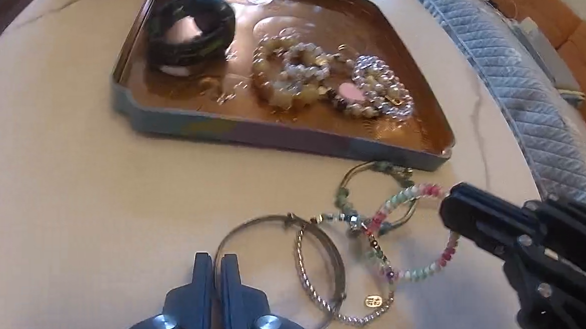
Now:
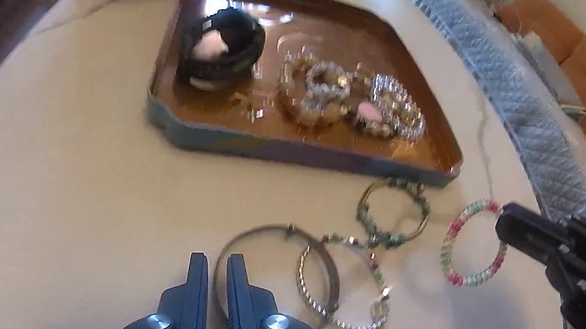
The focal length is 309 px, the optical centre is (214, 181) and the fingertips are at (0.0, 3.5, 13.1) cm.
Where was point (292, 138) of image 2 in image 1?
[266, 120]
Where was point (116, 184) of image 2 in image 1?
[79, 174]
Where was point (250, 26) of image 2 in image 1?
[219, 8]
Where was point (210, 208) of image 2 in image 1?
[176, 196]
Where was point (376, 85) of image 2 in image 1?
[359, 65]
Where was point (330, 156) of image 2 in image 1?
[308, 138]
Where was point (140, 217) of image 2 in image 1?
[103, 208]
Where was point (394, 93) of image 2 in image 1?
[378, 73]
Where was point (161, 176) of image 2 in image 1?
[125, 164]
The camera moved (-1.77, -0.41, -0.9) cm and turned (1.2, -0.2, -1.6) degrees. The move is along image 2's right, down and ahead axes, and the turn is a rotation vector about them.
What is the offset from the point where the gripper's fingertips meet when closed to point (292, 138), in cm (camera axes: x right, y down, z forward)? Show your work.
Same point in image 1: (266, 120)
Lens distortion: small
Without the rotation = (266, 120) rotated by (-1.2, 0.2, 1.6) degrees = (268, 128)
Shift in x = 268 - 292 = -24 px
Pixels from centre = 268 - 214 = 54 px
Depth = (focal length * move right - pixels from centre * move ahead) / shift = (309 * (-1.77) - 54 * (-0.9)) / (-24) = (-546.93 - (-48.6)) / (-24) = -498.33 / (-24) = 20.8 cm
Right of the camera ~ 5.5 cm
Down from the camera ~ -3.0 cm
Offset = (right, down, depth) - fingertips = (5.5, -3.0, 20.8) - (0.0, 3.5, 13.1) = (5.5, -6.5, 7.7) cm
Between the fingers? no
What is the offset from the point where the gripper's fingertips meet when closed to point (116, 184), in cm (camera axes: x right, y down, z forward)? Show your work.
Same point in image 1: (79, 174)
Lens distortion: too large to triangulate
Estimated depth ~ 16.4 cm
Right of the camera ~ -5.4 cm
Down from the camera ~ 0.2 cm
Offset = (right, down, depth) - fingertips = (-5.4, 0.2, 16.4) - (0.0, 3.5, 13.1) = (-5.4, -3.3, 3.3) cm
Between the fingers? no
